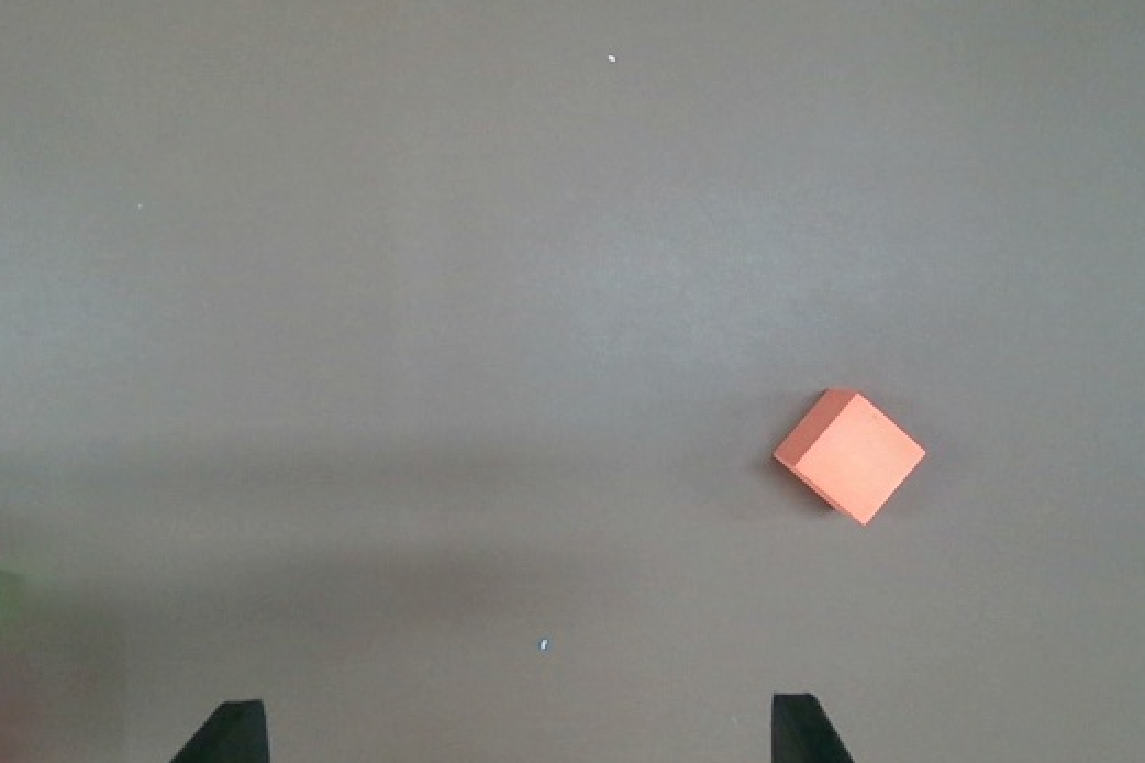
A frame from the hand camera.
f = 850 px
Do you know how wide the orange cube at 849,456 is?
0.075 meters.
